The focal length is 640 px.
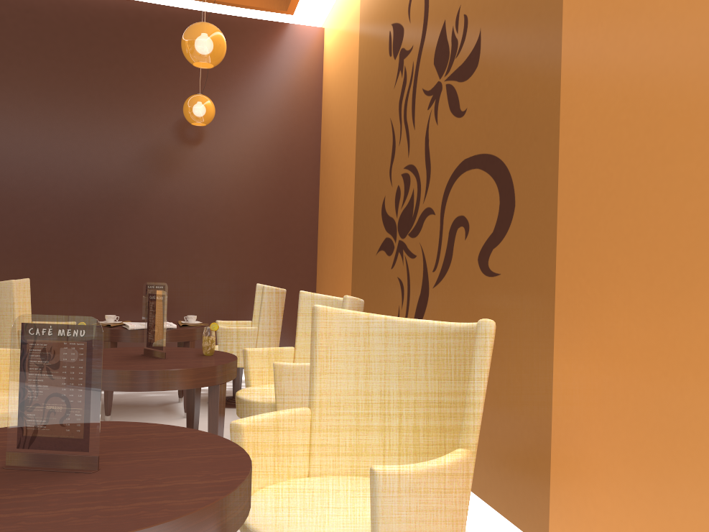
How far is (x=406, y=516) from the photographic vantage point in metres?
1.49

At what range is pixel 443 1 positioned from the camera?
3.62 m

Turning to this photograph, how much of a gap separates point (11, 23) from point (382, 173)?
3954 mm

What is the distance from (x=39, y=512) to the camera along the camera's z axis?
1143 mm

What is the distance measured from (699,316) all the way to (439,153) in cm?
207

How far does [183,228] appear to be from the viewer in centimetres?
651

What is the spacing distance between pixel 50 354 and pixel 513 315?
189 cm

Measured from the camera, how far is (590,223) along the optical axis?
7.31 feet

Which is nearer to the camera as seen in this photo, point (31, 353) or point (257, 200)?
point (31, 353)

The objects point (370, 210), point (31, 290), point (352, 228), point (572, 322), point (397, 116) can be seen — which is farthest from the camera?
point (31, 290)

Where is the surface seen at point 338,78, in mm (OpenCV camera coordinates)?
(-153, -1813, 6171)

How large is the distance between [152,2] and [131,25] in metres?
0.43

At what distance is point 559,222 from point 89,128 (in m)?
5.20

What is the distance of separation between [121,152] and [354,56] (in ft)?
8.29

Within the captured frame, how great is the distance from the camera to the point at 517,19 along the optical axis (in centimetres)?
278

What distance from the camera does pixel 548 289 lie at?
247cm

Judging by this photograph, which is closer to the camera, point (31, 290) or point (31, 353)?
point (31, 353)

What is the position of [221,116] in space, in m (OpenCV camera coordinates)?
(-1.38, -1.56, 6.63)

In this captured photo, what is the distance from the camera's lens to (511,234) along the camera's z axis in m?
2.78

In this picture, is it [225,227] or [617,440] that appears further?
[225,227]

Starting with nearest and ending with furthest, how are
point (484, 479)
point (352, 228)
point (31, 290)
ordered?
1. point (484, 479)
2. point (352, 228)
3. point (31, 290)

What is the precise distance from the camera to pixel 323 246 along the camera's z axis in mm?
6594

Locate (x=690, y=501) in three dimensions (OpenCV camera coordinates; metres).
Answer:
(0.92, 0.65, 1.75)
